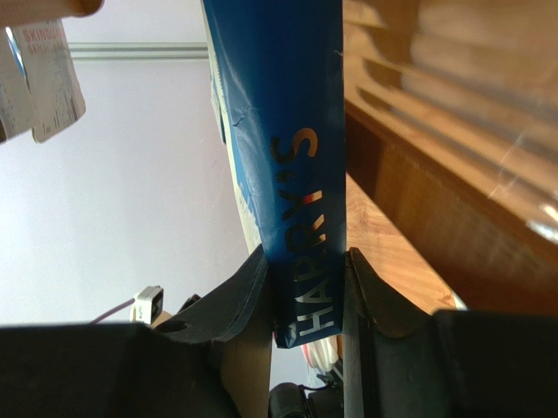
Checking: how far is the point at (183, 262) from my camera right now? 951 mm.
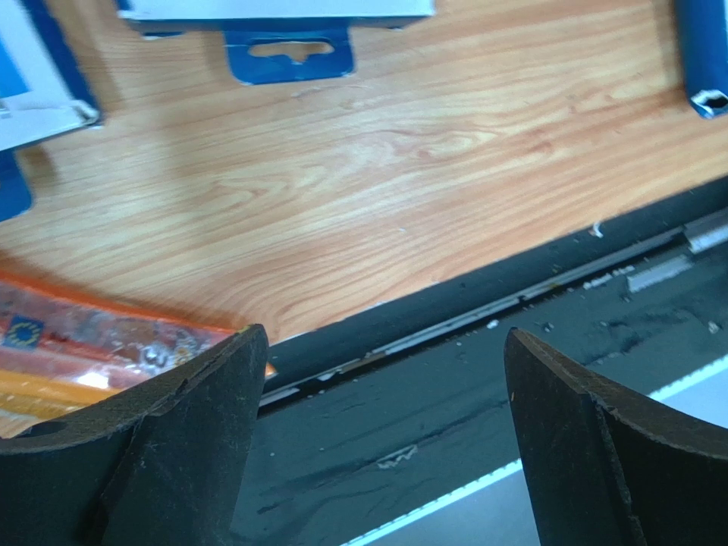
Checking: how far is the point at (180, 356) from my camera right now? 232 mm.
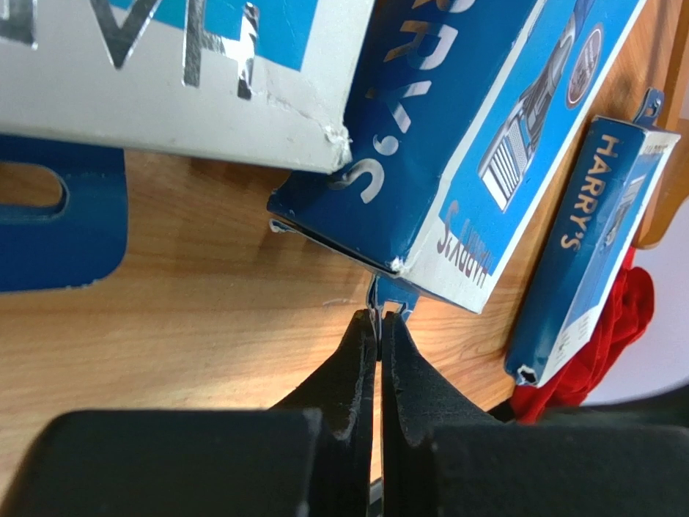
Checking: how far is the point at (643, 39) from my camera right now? 307 mm.
